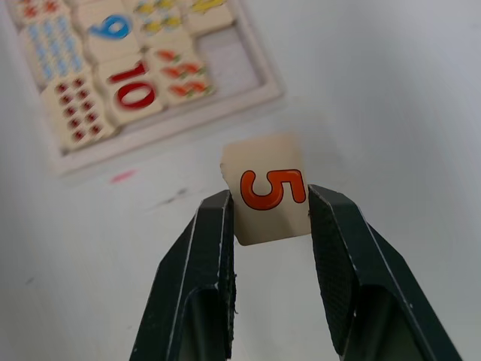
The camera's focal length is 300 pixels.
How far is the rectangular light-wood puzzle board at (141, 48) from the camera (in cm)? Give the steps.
True size ≈ 12.6 cm
Endpoints: (28, 89), (245, 12)
Size in pixels = √((245 - 28)² + (89 - 12)²) = 230 px
Distance = focal length · true size / size in pixels = 300 · 12.6 / 230 = 16.4 cm
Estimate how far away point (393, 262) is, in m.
0.063
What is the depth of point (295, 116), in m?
0.169
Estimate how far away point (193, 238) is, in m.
0.070
